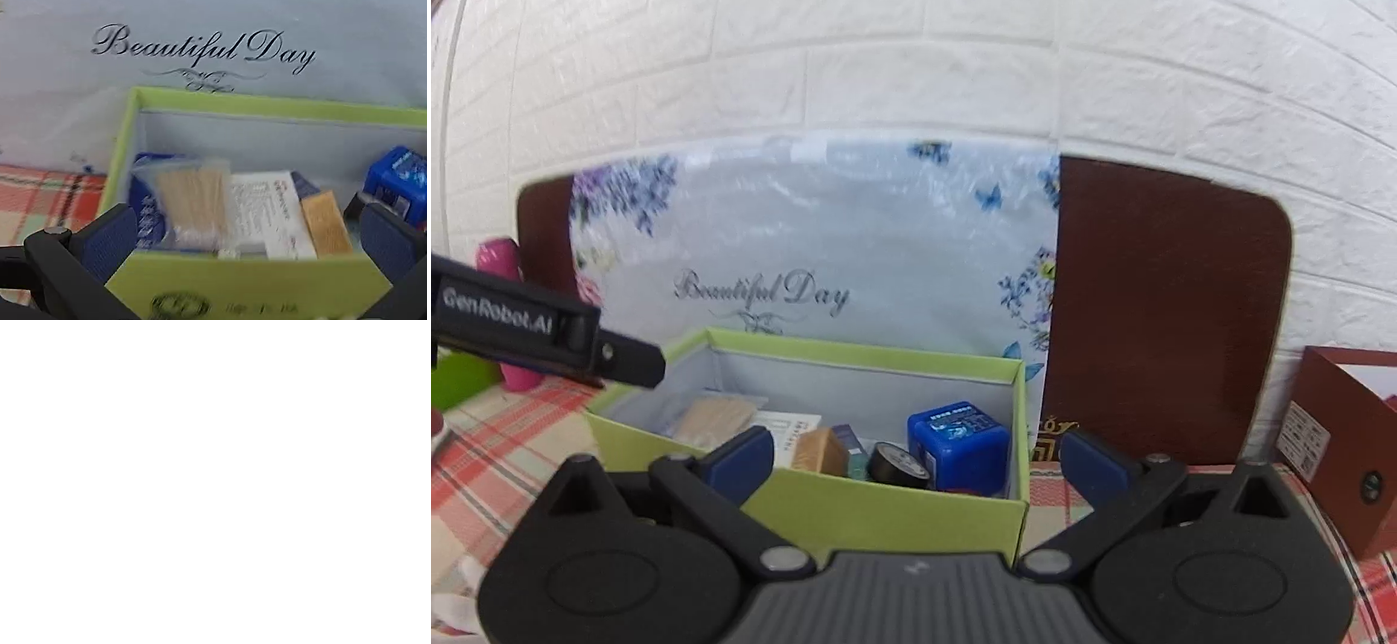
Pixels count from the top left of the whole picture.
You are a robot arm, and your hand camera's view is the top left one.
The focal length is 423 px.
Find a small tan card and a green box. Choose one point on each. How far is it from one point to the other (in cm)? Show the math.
Small tan card: pixel (326, 222), depth ≈ 28.8 cm
Green box: pixel (253, 290), depth ≈ 22.5 cm
Difference across the image ≈ 5.7 cm
Depth difference = 28.8 − 22.5 = 6.3 cm
Distance = √(difference across the image² + depth difference²) = √(5.7² + 6.3²) = 8.5 cm
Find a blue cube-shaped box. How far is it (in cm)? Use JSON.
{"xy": [406, 176], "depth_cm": 32.7}
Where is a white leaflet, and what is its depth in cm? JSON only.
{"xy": [267, 210], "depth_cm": 30.0}
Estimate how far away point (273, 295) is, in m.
0.230
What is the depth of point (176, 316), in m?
0.239
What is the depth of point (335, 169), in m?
0.378
